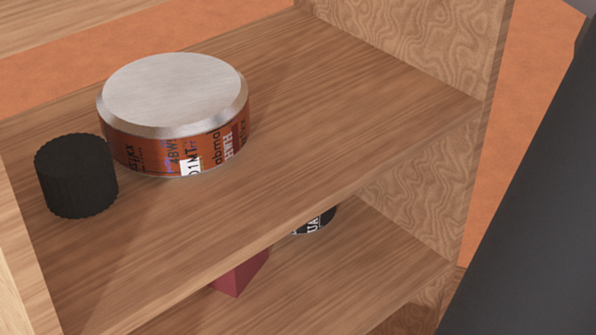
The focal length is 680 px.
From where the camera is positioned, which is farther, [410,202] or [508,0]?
[410,202]

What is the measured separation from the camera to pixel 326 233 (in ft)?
1.800

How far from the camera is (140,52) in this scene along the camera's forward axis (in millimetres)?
2459

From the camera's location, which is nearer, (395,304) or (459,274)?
(395,304)

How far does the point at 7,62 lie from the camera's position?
239.9 centimetres

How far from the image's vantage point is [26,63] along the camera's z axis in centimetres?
239.6

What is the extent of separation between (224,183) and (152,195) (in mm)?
39

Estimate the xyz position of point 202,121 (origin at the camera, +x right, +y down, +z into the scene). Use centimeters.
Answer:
(-5.0, -2.4, 35.5)

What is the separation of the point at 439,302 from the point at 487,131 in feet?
5.299

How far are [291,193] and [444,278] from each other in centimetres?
22.6

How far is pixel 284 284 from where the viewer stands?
50.7 centimetres

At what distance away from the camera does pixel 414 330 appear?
0.605 meters

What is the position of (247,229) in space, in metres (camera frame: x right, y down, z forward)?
(-0.026, 0.031, 0.343)

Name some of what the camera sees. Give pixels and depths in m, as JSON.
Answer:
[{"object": "cap", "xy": [76, 175], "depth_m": 0.332}, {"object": "can", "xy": [174, 114], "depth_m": 0.360}]

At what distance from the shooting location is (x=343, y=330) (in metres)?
0.475

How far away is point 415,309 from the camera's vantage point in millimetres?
590

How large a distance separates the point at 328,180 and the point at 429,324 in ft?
0.869

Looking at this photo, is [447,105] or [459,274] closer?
[447,105]
